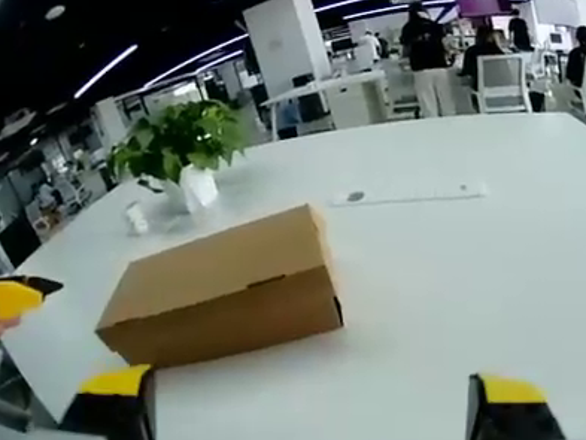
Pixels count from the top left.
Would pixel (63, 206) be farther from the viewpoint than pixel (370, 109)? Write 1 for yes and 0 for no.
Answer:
1
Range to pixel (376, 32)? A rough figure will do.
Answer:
About 18 ft.
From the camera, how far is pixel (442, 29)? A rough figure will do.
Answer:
Its depth is about 7 ft.
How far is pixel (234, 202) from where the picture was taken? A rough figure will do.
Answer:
I'd estimate 3 ft.
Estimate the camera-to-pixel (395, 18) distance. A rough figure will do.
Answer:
Somewhere near 17 ft.
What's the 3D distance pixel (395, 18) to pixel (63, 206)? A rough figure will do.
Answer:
Somewhere around 23 ft.
